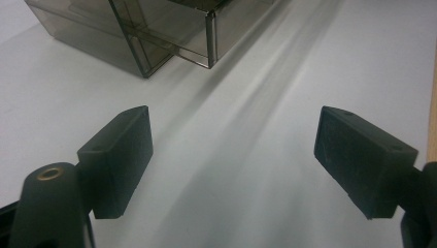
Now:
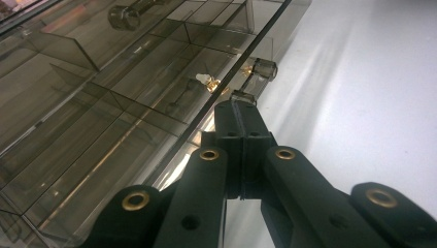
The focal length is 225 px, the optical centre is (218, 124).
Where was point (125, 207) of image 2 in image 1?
on the gripper
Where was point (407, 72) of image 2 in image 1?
out of view
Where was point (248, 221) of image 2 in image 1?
[277, 62]
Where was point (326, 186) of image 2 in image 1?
on the gripper
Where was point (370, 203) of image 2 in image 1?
on the gripper
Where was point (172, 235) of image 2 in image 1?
on the gripper
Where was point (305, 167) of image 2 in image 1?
on the gripper
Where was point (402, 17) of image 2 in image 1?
out of view
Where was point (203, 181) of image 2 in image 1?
on the gripper
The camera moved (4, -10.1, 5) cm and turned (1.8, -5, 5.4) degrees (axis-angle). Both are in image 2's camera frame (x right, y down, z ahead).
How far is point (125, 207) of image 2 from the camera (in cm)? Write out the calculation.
Same point in image 1: it moves with the camera, so can't triangulate
Depth by eye ≈ 5.6 cm
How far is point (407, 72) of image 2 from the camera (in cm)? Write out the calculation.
Same point in image 1: out of view, so can't triangulate
Depth by eye ≈ 16.0 cm
